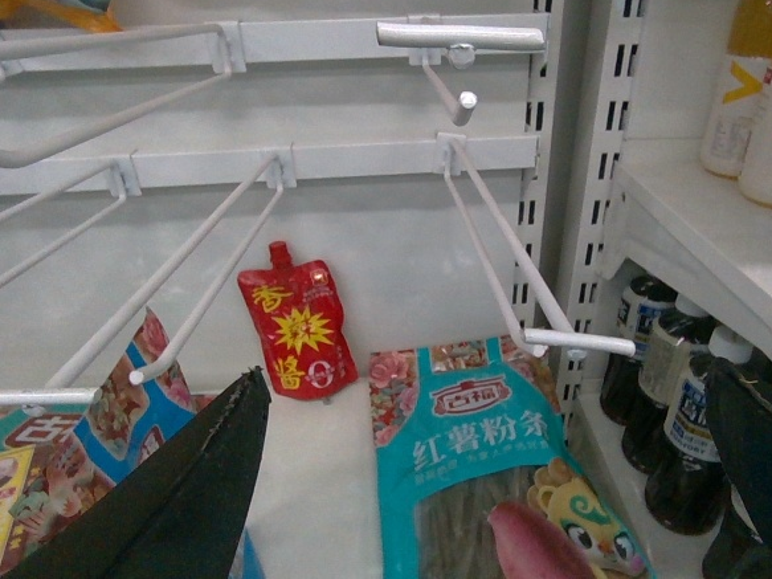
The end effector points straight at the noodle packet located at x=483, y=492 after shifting 30 mm to the right and 288 mm down.
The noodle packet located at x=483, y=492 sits 416 mm from the camera.
